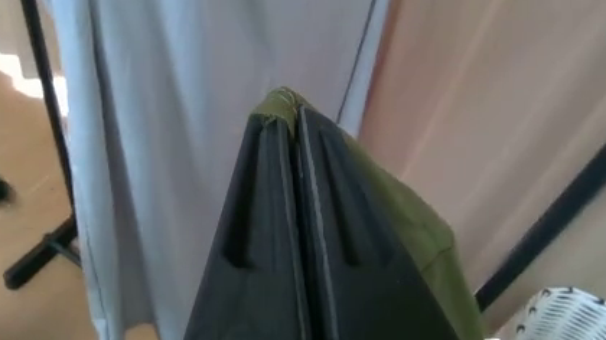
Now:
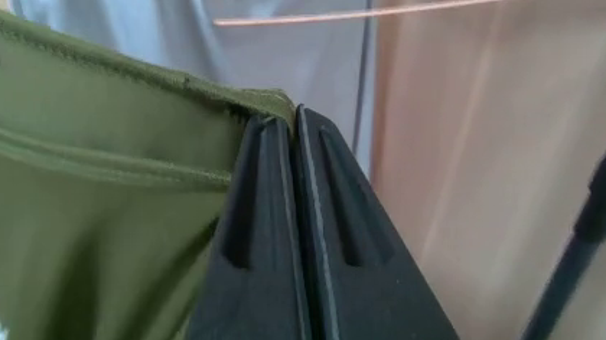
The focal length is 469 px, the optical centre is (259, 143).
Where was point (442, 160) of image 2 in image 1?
[447, 68]
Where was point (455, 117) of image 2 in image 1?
[471, 21]
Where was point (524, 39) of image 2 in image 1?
out of view
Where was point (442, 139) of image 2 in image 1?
[452, 44]
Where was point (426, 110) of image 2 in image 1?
[441, 10]
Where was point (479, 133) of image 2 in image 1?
[494, 41]
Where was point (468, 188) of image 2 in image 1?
[469, 99]
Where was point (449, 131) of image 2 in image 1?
[461, 37]
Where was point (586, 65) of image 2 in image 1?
out of view
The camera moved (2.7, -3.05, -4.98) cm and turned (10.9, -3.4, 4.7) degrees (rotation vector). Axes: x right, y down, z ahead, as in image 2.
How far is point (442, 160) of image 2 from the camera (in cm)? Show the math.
In image 1: (447, 68)
Lens distortion: small
Without the rotation = (447, 68) rotated by (-10.9, 3.4, -4.7) degrees = (474, 141)
Shift in x = 474 - 442 = 32 px
Pixels from centre = 474 - 259 = 215 px
Depth = (focal length × move right - pixels from centre × move ahead) / shift = (469 × 2.7 - 215 × (-4.98)) / 32 = (1266.3 - (-1070.7)) / 32 = 2337 / 32 = 73.0 cm
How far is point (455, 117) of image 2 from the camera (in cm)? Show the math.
In image 1: (471, 21)
Lens distortion: small
Without the rotation = (471, 21) rotated by (-10.9, 3.4, -4.7) degrees = (490, 93)
Shift in x = 490 - 455 = 35 px
Pixels from centre = 490 - 259 = 231 px
Depth = (focal length × move right - pixels from centre × move ahead) / shift = (469 × 2.7 - 231 × (-4.98)) / 35 = (1266.3 - (-1150.38)) / 35 = 2416.68 / 35 = 69.0 cm
